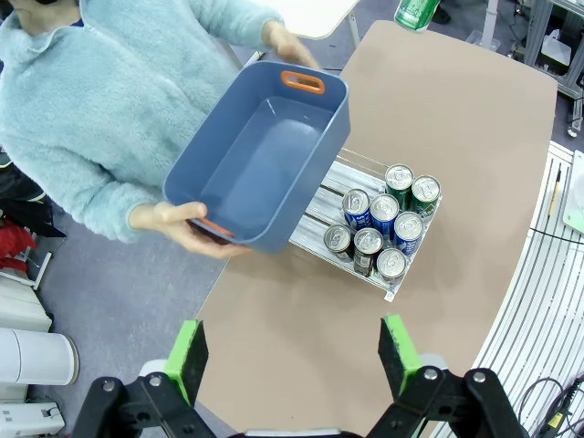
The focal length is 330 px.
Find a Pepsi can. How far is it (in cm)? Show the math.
Position in the image: (356, 200)
Opposite edges: (343, 211), (369, 208)
Size in the image = √((369 − 343)² + (211 − 208)²) = 26 px
Physical size ≈ 4.6 cm
Depth = focal length × physical size ÷ size in the image = 330 × 4.6 ÷ 26 = 58.4 cm
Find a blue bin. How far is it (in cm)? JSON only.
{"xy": [256, 161], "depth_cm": 56.1}
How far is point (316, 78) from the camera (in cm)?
48.9
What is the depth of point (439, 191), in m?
0.542
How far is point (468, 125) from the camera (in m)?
0.703
